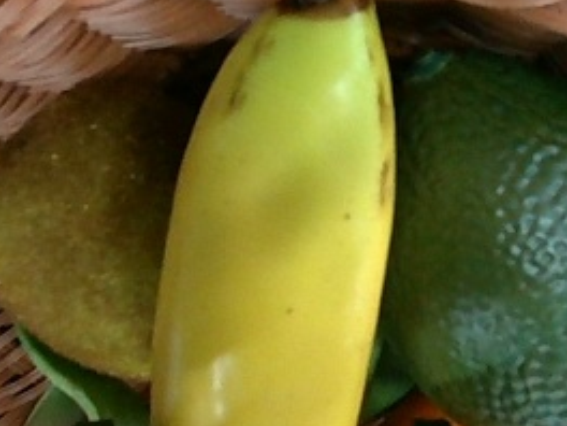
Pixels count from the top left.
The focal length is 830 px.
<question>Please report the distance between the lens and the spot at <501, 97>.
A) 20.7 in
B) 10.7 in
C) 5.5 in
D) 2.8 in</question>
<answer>C</answer>
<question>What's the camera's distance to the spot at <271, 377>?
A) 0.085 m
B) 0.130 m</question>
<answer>B</answer>
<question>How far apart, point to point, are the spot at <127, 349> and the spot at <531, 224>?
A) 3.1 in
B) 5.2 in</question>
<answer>A</answer>
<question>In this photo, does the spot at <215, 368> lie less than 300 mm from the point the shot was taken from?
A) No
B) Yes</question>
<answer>B</answer>
